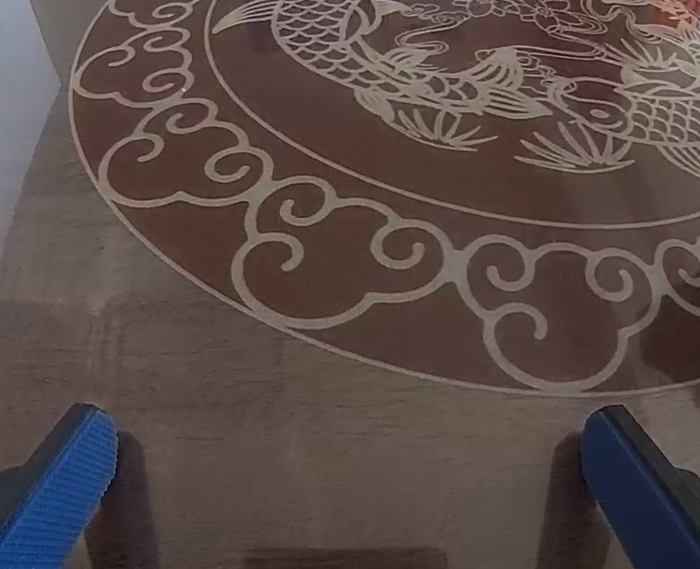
[INFO] range to point (487, 45): 19 cm
[INFO] point (659, 314) distance from lens: 13 cm
[INFO] point (44, 390) distance from viewpoint: 12 cm
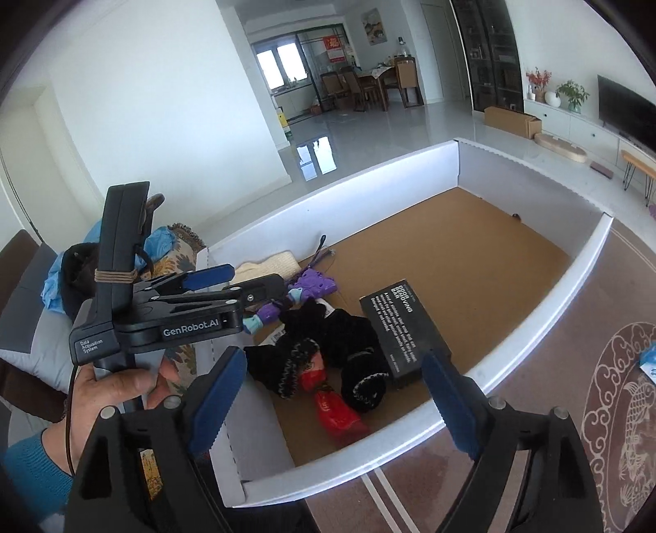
[INFO] range to point (500, 366): 13 cm
[INFO] point (267, 118) distance from lens: 272 cm
[INFO] point (351, 96) distance from viewpoint: 376 cm
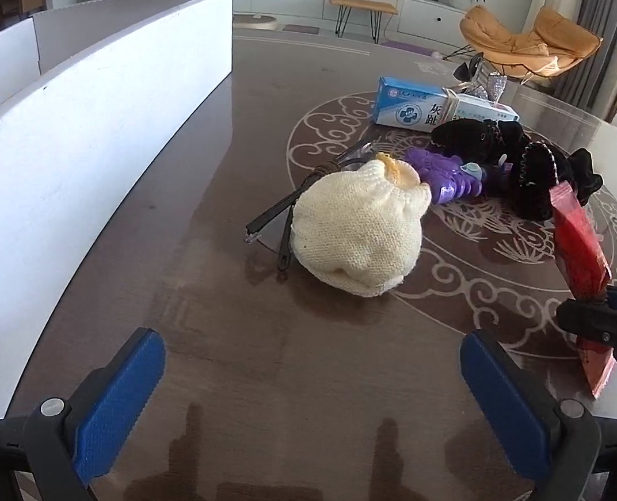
[INFO] range to point (234, 135): 27 cm
[INFO] point (526, 305) distance from lens: 18 cm
[INFO] point (408, 157) distance from viewpoint: 25 cm
